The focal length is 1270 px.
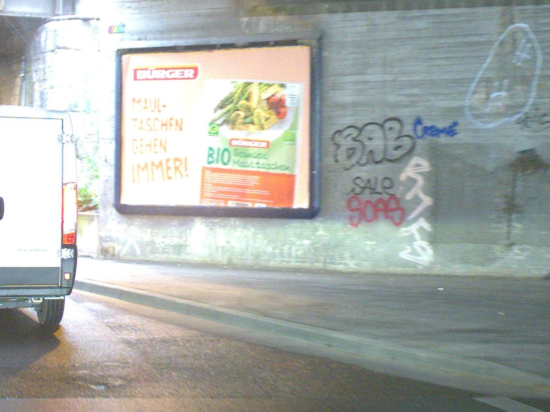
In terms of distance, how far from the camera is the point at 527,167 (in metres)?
18.2

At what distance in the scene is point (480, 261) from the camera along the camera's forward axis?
61.2ft

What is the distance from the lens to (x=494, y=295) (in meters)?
16.1

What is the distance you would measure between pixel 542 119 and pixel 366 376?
905 centimetres

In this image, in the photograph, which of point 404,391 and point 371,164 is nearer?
point 404,391

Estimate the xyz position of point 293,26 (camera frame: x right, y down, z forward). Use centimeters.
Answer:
(30, -283, 2010)

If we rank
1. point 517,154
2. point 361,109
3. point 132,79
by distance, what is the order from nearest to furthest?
1. point 517,154
2. point 361,109
3. point 132,79

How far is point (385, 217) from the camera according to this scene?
1941 cm

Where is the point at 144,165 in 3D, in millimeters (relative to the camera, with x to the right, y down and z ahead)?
(-2211, -675, 21458)

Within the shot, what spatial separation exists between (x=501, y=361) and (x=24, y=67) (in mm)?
18179

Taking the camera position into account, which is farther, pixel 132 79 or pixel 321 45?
pixel 132 79

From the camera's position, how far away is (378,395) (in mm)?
9340

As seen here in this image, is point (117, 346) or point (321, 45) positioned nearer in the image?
point (117, 346)

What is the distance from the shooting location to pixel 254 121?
804 inches

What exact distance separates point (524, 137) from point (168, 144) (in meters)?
6.07

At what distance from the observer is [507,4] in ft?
60.5

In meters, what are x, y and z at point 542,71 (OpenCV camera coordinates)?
(3.81, -1.90, 18.18)

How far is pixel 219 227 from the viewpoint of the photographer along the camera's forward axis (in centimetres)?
2078

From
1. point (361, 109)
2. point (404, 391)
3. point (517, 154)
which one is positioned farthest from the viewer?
point (361, 109)

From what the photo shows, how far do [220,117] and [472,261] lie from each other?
480 centimetres

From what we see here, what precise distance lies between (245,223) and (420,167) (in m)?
3.15

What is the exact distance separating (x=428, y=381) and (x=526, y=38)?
370 inches

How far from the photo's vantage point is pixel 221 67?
2064 centimetres
